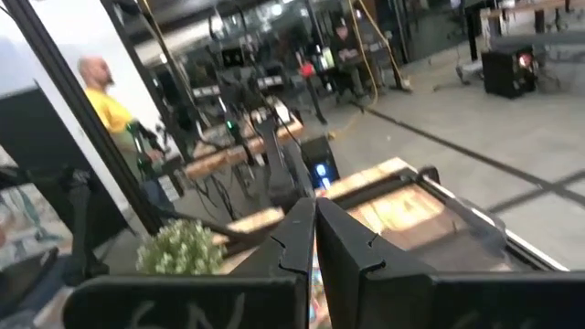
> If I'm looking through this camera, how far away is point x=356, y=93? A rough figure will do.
Estimated at 498 cm.
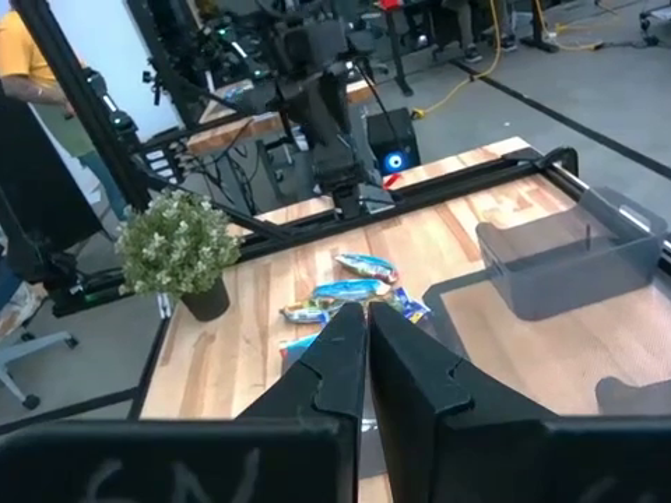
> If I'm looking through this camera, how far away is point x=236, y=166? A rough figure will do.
Estimated at 195 cm.
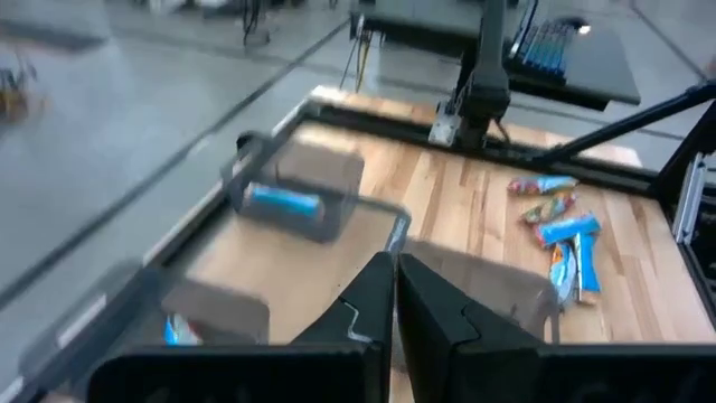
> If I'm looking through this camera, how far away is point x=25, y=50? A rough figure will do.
Estimated at 313 cm.
